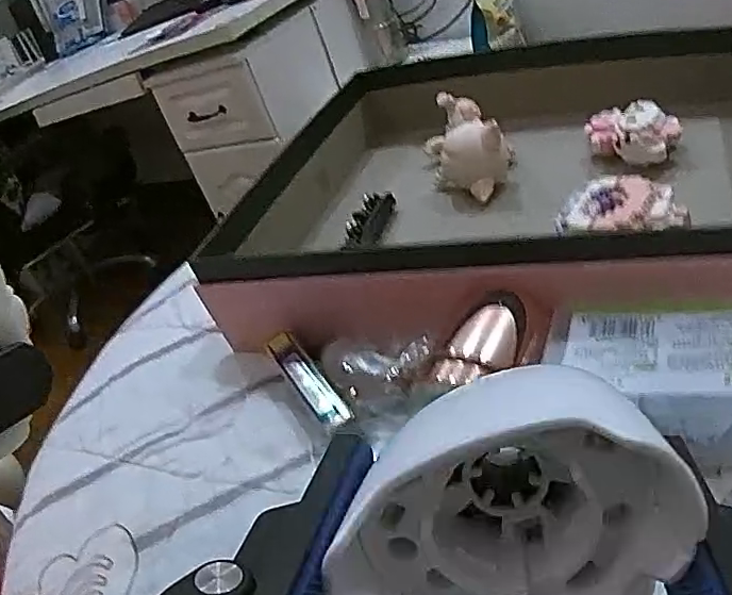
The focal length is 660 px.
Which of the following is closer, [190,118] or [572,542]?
[572,542]

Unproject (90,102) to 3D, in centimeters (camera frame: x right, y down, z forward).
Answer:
(-70.7, -47.0, 149.4)

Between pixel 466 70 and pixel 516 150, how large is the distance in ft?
0.253

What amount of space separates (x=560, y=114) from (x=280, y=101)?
97.2 centimetres

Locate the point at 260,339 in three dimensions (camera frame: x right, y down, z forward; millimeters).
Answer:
(-56, 21, 340)

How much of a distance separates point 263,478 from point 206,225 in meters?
2.032

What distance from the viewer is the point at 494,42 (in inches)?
51.96

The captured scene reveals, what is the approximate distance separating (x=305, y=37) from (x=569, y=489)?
140.5cm

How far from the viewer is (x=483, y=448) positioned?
0.075m

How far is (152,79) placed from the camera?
1.344 metres

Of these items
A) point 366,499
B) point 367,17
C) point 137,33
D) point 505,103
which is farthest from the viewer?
point 137,33

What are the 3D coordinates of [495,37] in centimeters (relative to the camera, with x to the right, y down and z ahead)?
(26.1, -55.8, 131.3)

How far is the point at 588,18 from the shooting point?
1.339 meters

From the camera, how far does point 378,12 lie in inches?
57.77

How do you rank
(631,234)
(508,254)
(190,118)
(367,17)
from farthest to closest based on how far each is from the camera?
(367,17) → (190,118) → (508,254) → (631,234)

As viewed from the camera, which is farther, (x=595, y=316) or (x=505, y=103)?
(x=505, y=103)

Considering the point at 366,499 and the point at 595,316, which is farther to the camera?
the point at 595,316

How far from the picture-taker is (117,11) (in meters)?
1.976

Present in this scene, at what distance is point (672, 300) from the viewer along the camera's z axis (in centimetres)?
22.8

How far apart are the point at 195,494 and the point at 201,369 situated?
8.6 cm

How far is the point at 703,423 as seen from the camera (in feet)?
0.621

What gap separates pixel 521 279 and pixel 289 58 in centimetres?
119.8

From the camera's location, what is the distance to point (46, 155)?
5.998 feet
